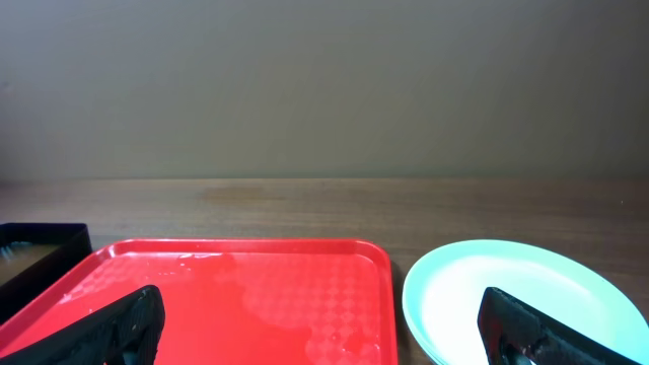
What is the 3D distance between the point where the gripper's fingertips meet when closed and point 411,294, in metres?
0.263

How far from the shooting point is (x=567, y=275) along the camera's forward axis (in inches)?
13.07

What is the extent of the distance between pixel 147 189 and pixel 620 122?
87.5 centimetres

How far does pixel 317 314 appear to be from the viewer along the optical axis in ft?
1.103

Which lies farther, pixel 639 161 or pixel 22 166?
pixel 22 166

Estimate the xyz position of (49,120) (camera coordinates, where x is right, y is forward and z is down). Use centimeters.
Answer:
(-61.6, 73.6, -13.8)

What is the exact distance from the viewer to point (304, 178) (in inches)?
25.79

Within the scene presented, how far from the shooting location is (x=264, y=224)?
0.514 m

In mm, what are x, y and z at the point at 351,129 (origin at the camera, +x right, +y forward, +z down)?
(55, 612, -96)

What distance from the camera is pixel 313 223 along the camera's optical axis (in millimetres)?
503

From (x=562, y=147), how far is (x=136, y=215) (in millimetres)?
753

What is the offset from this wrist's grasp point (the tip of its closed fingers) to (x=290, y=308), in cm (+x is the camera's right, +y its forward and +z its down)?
(-3.3, 25.2, 10.0)

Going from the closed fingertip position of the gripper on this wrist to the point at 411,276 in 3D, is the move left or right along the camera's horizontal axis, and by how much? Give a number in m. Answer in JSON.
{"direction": "right", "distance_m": 0.094}

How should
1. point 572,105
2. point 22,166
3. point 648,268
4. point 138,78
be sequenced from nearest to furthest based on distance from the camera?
1. point 648,268
2. point 572,105
3. point 138,78
4. point 22,166

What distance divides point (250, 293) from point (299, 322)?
2.95 inches

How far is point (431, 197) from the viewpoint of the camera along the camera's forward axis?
54.0cm

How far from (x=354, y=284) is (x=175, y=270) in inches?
9.19

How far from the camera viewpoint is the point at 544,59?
508 mm

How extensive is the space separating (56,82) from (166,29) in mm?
302

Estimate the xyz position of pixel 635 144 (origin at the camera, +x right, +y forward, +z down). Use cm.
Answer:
(51.2, 53.2, -6.0)

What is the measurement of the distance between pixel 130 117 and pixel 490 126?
70.9 centimetres

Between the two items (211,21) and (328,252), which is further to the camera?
(211,21)

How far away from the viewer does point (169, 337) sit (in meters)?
0.327

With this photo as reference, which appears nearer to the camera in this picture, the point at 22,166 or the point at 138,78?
the point at 138,78

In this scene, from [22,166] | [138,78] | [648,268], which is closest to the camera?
[648,268]

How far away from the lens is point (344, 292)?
1.184 feet

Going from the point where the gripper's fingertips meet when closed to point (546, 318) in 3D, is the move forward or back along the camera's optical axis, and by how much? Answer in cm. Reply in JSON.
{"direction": "back", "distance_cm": 2.3}
